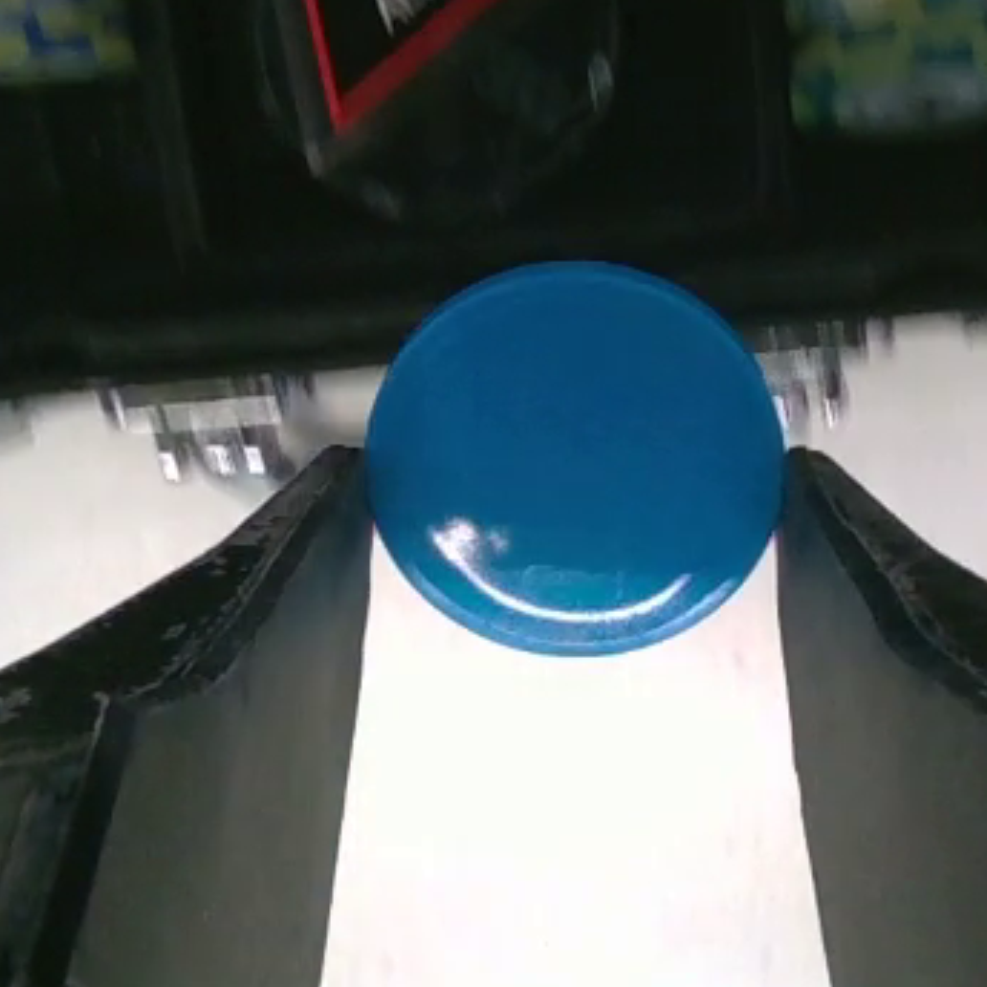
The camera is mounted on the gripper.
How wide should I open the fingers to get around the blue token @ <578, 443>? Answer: 4.5 cm
